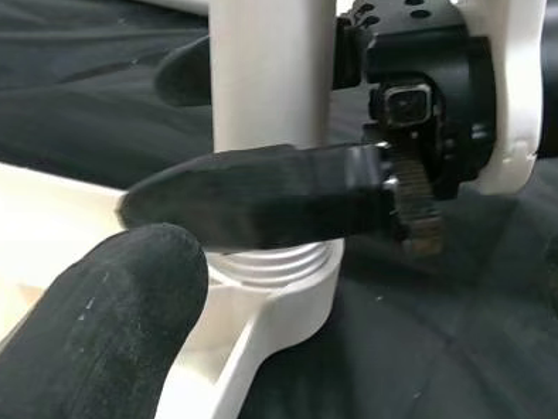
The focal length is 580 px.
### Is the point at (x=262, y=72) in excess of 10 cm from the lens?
yes

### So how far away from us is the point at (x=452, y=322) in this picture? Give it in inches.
~9.4 in

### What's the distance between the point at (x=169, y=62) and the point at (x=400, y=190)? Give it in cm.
~11.8 cm

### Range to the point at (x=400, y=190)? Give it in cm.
~14.7 cm

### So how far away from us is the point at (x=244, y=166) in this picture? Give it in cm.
~14.3 cm

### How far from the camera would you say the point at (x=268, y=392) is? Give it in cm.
~21.3 cm

